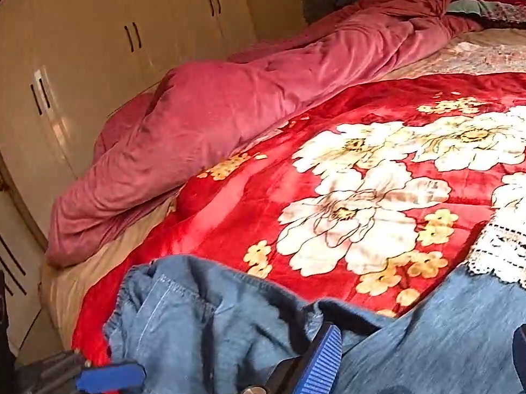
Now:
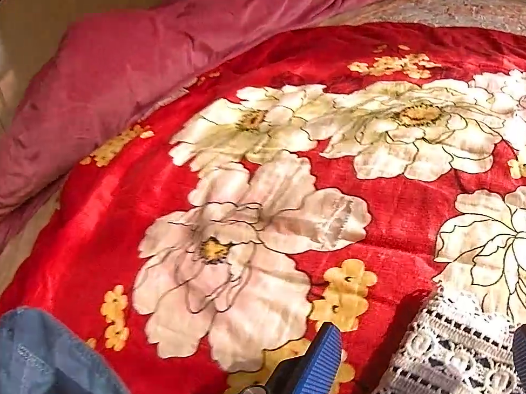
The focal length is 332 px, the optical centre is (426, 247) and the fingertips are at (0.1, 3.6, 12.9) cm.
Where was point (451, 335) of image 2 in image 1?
[504, 234]
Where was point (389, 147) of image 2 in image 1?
[456, 153]
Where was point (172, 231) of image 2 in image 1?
[306, 208]
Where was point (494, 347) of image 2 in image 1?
out of view
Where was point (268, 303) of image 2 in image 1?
[389, 235]
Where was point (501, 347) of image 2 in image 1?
out of view
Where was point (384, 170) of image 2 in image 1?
[455, 166]
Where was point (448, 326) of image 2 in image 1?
[502, 230]
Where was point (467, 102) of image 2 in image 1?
[505, 125]
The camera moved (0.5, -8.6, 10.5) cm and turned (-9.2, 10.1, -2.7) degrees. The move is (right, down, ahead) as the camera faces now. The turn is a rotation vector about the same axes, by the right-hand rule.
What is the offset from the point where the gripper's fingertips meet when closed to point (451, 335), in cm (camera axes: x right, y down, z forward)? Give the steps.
In image 1: (504, 234)
Lens distortion: small
With the camera's turn undone = (504, 234) rotated by (9.2, -10.1, 2.7) degrees = (447, 183)
Parallax in y = 183 - 335 = -152 px
Pixels from centre = 183 - 247 = -64 px
Depth = (focal length * move down - pixels from centre * move ahead) / parallax = (332 * (-8.6) - (-64) * 10.5) / (-152) = (-2855.2 - (-672)) / (-152) = -2183.2 / (-152) = 14.4 cm
Right of the camera = (x - centre x) * depth / focal length = (451 - 426) * 14.4 / 332 = 1.1 cm
Down from the camera = (y - centre y) * depth / focal length = (335 - 247) * 14.4 / 332 = 3.8 cm
Offset = (right, down, depth) - fingertips = (1.1, 3.8, 14.4) - (0.1, 3.6, 12.9) = (1.0, 0.2, 1.5) cm
Between the fingers? maybe
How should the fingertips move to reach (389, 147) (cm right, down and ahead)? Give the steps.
In image 1: (456, 153)
Lens distortion: small
With the camera's turn undone = (456, 153) rotated by (9.2, -10.1, 2.7) degrees = (403, 92)
Parallax in y = 92 - 147 = -55 px
Pixels from centre = 92 - 247 = -155 px
Depth = (focal length * move down - pixels from centre * move ahead) / parallax = (332 * (-8.6) - (-155) * 10.5) / (-55) = (-2855.2 - (-1627.5)) / (-55) = -1227.7 / (-55) = 22.3 cm
Right of the camera ≈ -2.6 cm
Down from the camera ≈ -7.0 cm
Offset = (right, down, depth) - fingertips = (-2.6, -7.0, 22.3) - (0.1, 3.6, 12.9) = (-2.7, -10.6, 9.4) cm
Between the fingers? no
